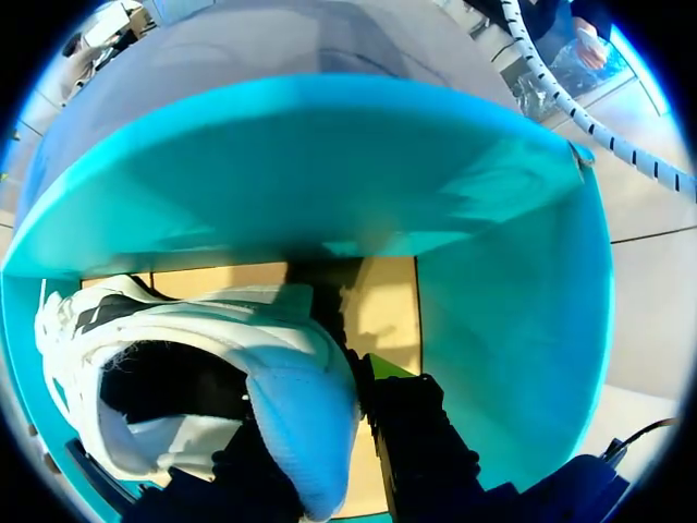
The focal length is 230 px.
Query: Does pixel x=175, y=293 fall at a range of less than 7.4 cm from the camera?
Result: Nope.
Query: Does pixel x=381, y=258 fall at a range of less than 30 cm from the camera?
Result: Yep.
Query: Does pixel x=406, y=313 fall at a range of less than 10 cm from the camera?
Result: Nope.
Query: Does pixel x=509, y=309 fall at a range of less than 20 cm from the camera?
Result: Yep.
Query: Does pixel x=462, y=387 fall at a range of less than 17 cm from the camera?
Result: Yep.
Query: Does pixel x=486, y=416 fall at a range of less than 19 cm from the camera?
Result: Yep.
